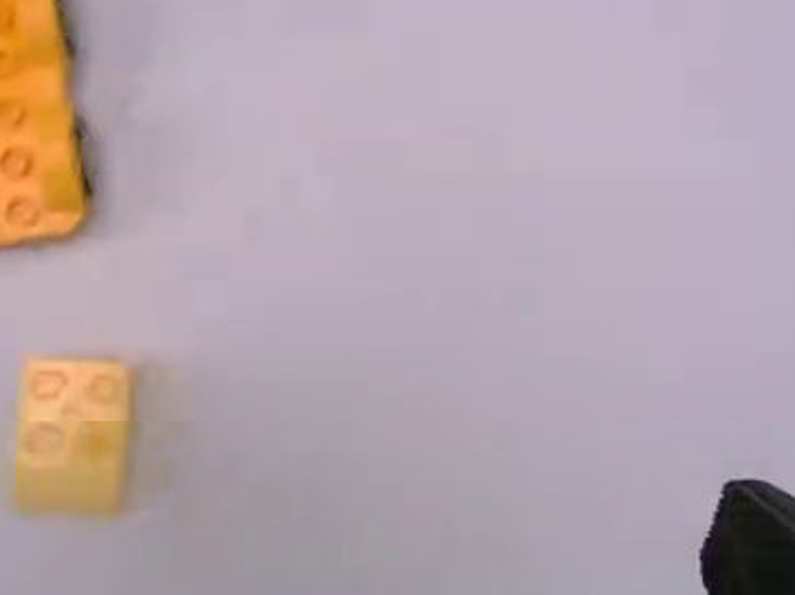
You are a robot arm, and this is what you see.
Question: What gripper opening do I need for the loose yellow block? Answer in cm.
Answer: 3.3

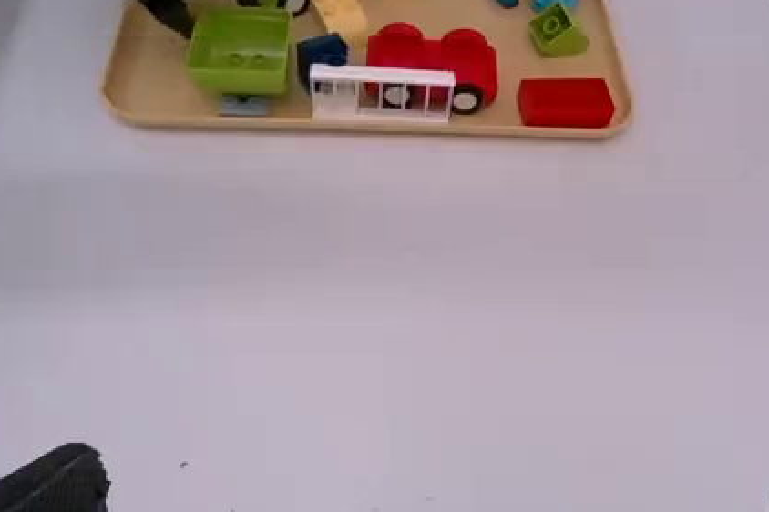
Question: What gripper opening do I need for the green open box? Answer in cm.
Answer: 6.7

